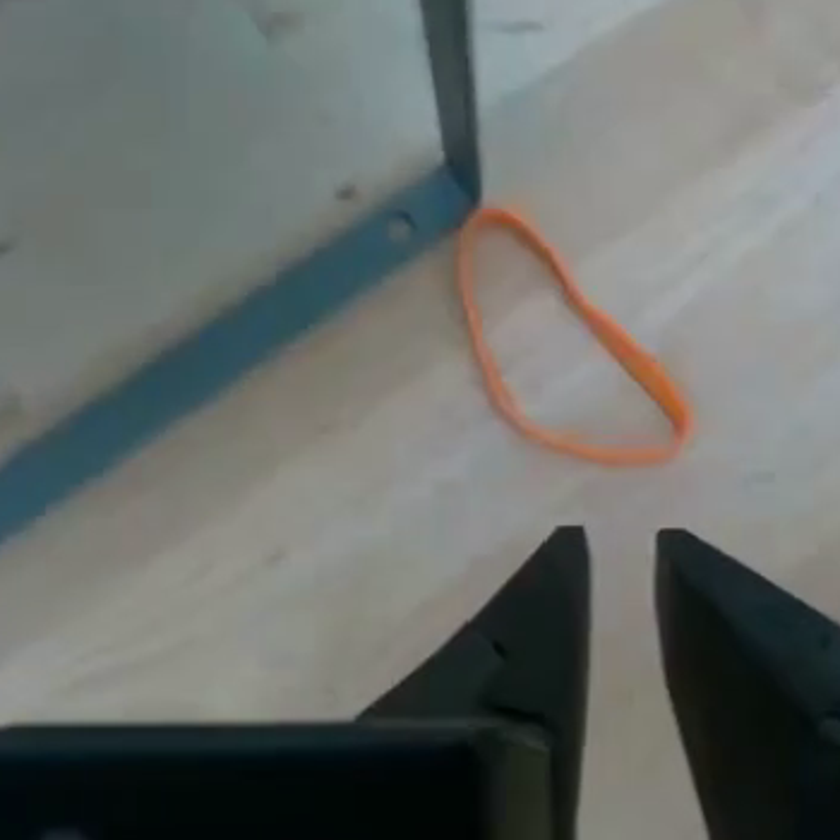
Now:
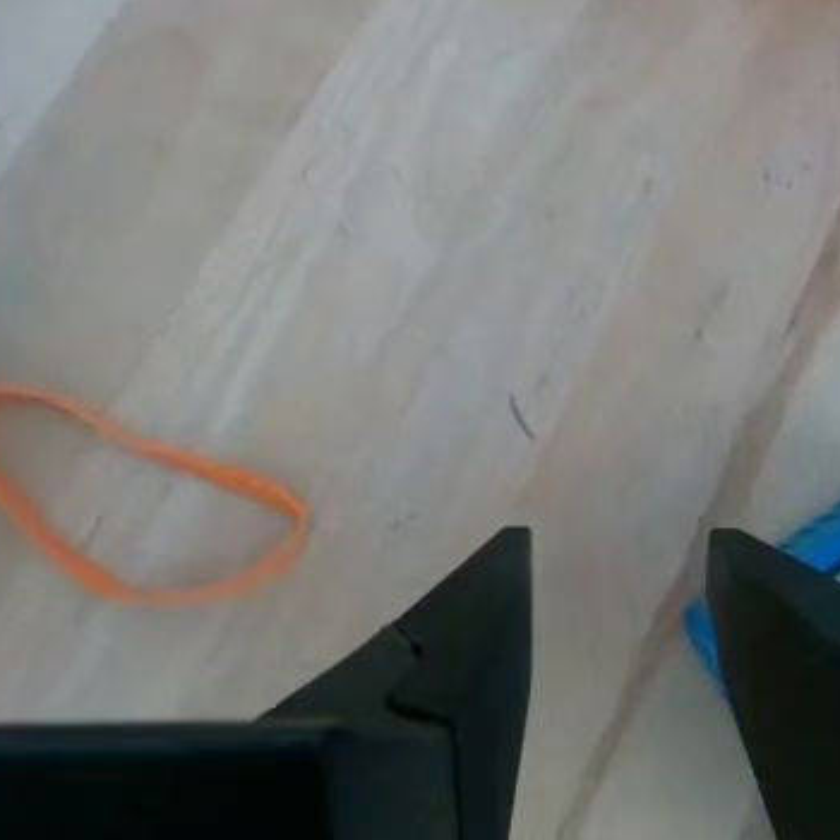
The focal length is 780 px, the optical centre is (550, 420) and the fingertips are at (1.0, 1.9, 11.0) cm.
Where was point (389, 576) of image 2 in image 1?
[732, 519]
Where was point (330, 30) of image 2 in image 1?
out of view
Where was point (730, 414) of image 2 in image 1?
out of view
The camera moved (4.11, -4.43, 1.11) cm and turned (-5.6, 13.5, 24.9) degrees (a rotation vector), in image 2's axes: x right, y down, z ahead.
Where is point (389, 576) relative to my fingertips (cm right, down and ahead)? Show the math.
In image 1: (732, 519)
Lens distortion: small
Without the rotation = (732, 519) rotated by (5.6, -13.5, -24.9) degrees = (558, 398)
Parallax in y = 398 - 576 = -178 px
Pixels from centre = 398 - 420 = -22 px
Depth = (focal length * move down - pixels from centre * move ahead) / parallax = (780 * (-4.43) - (-22) * 1.11) / (-178) = (-3455.4 - (-24.42)) / (-178) = -3430.98 / (-178) = 19.3 cm
Right of the camera = (x - centre x) * depth / focal length = (389 - 550) * 19.3 / 780 = -4.0 cm
Down from the camera = (y - centre y) * depth / focal length = (576 - 420) * 19.3 / 780 = 3.9 cm
From the fingertips = (right, down, depth) - fingertips = (-4.0, 3.9, 19.3) - (1.0, 1.9, 11.0) = (-5.0, 2.0, 8.3) cm
Between the fingers? no
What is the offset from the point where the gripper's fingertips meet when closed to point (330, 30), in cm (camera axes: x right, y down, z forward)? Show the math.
In image 1: out of view, so can't triangulate
Depth: about 19.9 cm
Right of the camera: about -5.7 cm
Down from the camera: about -10.1 cm
From the fingertips = (right, down, depth) - fingertips = (-5.7, -10.1, 19.9) - (1.0, 1.9, 11.0) = (-6.7, -12.0, 8.9) cm
Between the fingers? no
